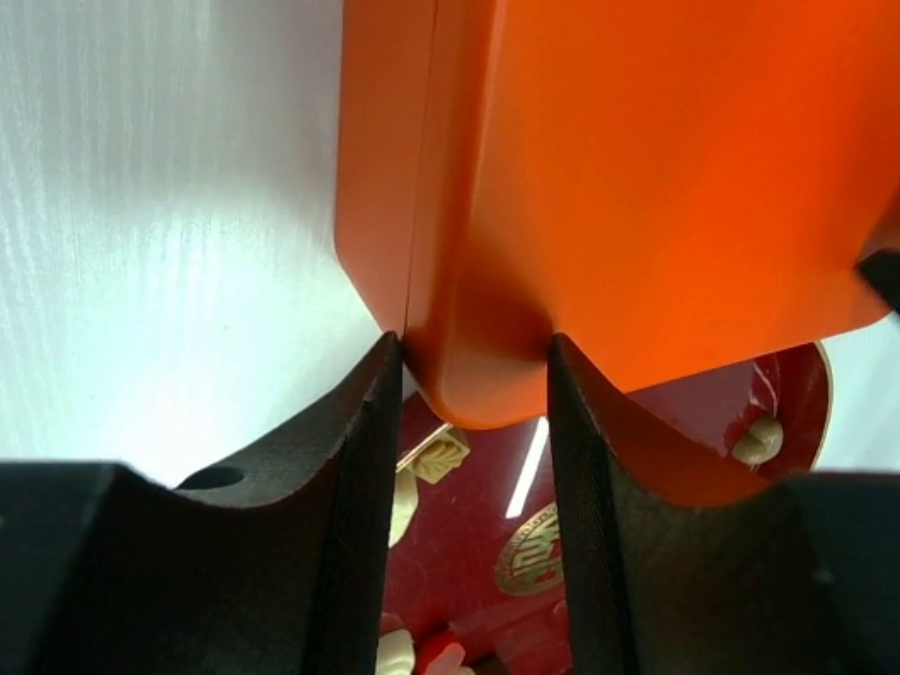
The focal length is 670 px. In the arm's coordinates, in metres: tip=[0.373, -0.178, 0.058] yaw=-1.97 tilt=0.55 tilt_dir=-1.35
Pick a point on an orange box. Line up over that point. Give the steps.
Orange box: at (653, 87)
Going straight down, the gripper lands at: (472, 351)
Gap right in the picture ≈ 0.025 m
Gap up in the picture ≈ 0.062 m
Picture right, in the arm's axes = (cos(yaw), sin(yaw)) = (cos(-1.97), sin(-1.97)) = (-0.389, -0.921)
Picture up, in the arm's axes = (-sin(yaw), cos(yaw)) = (0.921, -0.389)
Move = gap right * picture right + gap up * picture up = 0.025 * (-0.389, -0.921) + 0.062 * (0.921, -0.389) = (0.047, -0.047) m
Goal = tip + move = (0.373, -0.178) + (0.047, -0.047) = (0.420, -0.225) m
Length of the move = sqrt(0.047^2 + (-0.047)^2) = 0.066 m
Lined up before moving (within 0.02 m)? 0.066 >= 0.02, so no
